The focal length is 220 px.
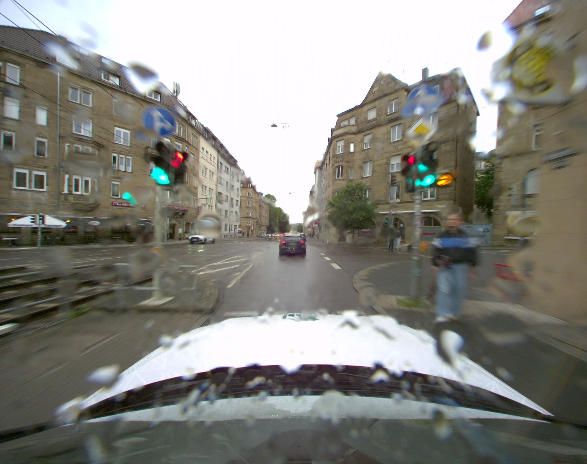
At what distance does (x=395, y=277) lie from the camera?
6.56 metres

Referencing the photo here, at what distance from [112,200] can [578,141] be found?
36.4m

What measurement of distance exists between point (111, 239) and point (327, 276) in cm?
2929

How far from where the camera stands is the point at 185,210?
3382cm

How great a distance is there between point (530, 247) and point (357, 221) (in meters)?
19.0

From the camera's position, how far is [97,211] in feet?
86.5

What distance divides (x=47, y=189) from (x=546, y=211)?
36794 millimetres

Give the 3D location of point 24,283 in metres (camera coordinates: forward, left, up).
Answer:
(6.43, 8.00, -1.51)

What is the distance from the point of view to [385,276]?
686cm

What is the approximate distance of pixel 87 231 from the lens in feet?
84.7

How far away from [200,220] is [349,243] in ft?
95.2

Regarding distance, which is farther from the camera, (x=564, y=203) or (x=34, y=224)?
(x=34, y=224)

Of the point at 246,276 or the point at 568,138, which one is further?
the point at 246,276

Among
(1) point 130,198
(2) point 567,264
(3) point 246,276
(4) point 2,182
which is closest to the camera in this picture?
(2) point 567,264

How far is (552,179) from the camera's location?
11.8 ft

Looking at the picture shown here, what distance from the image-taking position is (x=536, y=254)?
379 centimetres

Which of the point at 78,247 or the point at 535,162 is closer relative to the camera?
the point at 535,162

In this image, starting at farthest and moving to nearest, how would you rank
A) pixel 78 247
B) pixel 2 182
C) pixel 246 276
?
1. pixel 2 182
2. pixel 78 247
3. pixel 246 276

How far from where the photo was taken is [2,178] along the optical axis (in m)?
21.3

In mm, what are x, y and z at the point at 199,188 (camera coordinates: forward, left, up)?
(40328, 17985, 7711)

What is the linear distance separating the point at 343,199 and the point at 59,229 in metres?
31.2

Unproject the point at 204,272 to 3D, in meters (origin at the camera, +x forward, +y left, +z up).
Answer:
(8.24, 3.49, -1.54)

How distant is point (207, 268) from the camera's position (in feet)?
30.2
